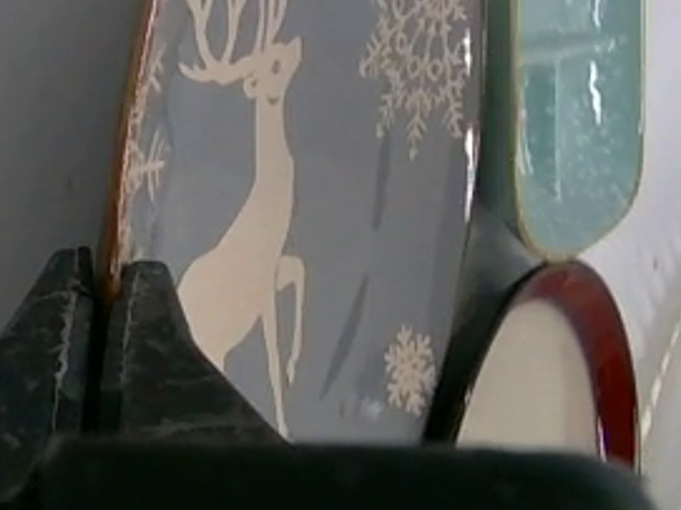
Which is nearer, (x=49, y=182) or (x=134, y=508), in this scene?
(x=134, y=508)

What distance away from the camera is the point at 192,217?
0.178m

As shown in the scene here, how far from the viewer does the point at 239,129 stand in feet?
0.621

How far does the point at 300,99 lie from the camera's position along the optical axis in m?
0.212

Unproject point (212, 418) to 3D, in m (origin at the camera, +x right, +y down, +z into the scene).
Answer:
(-0.011, 0.014, 0.086)

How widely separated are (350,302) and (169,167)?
9.9 centimetres

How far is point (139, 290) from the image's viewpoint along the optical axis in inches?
4.82

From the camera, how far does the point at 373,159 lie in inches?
9.88

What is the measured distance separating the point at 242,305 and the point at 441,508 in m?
0.171

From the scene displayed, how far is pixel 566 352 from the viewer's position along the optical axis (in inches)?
17.06

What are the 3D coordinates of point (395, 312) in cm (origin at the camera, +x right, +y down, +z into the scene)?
(1.4, 1.5, 27.5)

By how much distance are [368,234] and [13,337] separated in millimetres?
158

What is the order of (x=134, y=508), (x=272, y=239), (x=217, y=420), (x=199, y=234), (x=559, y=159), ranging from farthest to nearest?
(x=559, y=159) → (x=272, y=239) → (x=199, y=234) → (x=217, y=420) → (x=134, y=508)

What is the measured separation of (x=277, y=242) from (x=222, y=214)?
2.8 centimetres

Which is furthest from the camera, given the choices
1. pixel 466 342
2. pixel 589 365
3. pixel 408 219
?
pixel 589 365

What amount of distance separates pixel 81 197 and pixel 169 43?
2.36 inches

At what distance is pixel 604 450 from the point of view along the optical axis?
0.459 meters

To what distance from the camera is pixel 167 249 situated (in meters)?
0.168

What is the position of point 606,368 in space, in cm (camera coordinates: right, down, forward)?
(10.8, 4.6, 44.2)

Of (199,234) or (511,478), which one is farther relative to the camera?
(199,234)

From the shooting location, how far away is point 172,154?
0.162m

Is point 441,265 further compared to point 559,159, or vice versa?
point 559,159

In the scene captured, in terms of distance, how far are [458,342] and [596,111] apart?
0.120 m
